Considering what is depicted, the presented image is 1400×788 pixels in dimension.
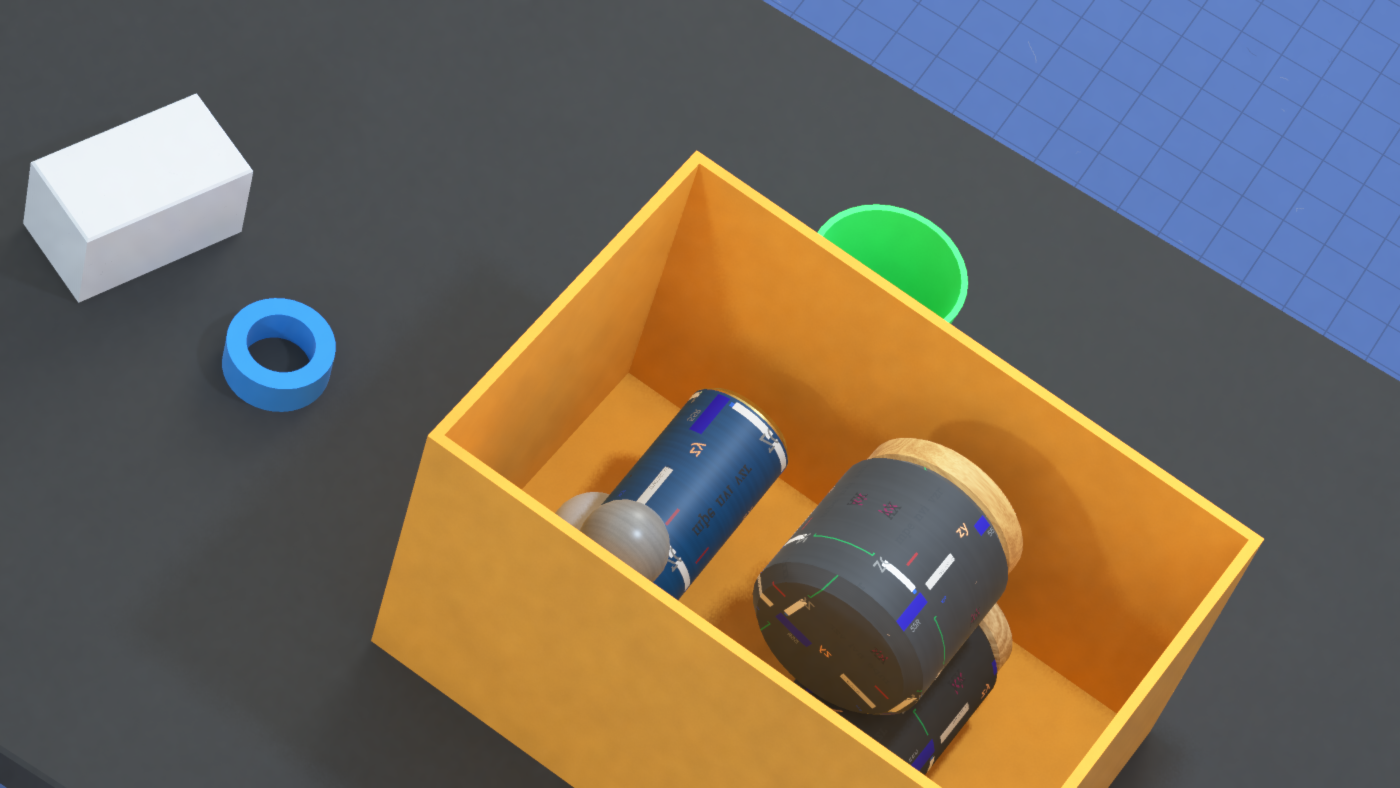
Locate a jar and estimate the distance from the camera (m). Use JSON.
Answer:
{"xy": [888, 576], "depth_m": 1.799}

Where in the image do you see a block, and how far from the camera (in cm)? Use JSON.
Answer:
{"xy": [137, 197], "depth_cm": 195.8}

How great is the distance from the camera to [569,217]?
2064 millimetres

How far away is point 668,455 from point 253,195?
27.2 cm

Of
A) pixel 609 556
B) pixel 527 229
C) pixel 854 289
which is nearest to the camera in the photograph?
pixel 609 556

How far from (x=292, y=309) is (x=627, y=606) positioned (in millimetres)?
291

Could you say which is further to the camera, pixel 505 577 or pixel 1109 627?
pixel 1109 627

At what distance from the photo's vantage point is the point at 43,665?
1.873 metres

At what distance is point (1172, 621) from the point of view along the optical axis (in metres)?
1.898

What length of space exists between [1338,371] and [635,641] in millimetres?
482

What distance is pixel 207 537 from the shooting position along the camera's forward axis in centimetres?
192.6

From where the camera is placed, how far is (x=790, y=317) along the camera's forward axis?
6.287 feet

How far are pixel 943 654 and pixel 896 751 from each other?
6.2cm

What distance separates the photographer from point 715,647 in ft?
5.749

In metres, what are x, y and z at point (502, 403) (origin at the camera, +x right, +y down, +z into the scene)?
(-0.084, 0.004, 1.833)

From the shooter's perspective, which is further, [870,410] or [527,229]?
[527,229]

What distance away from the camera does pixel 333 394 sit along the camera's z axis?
1981 mm

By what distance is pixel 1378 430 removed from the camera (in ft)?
6.864

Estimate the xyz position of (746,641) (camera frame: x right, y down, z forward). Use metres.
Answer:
(0.021, 0.112, 1.949)
